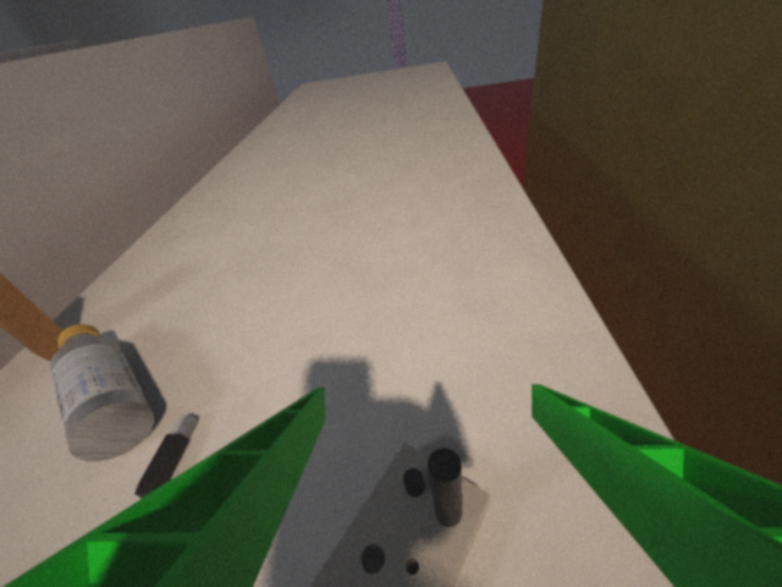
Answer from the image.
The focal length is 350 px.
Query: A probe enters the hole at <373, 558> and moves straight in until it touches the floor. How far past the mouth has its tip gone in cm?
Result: 1.2 centimeters
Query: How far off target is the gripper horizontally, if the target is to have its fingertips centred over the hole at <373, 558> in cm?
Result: 4.3 centimeters
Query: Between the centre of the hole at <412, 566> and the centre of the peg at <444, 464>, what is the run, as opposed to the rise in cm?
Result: 3.0 centimeters
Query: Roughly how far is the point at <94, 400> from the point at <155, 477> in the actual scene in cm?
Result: 6.8 centimeters
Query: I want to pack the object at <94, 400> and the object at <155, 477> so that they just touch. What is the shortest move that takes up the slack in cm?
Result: 1.7 centimeters
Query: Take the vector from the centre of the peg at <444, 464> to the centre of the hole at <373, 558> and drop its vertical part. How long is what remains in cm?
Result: 4.4 centimeters
